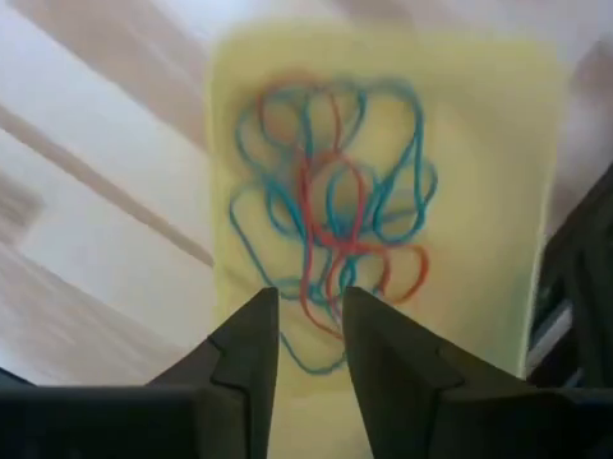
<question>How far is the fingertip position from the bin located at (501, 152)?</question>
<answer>17.2 cm</answer>
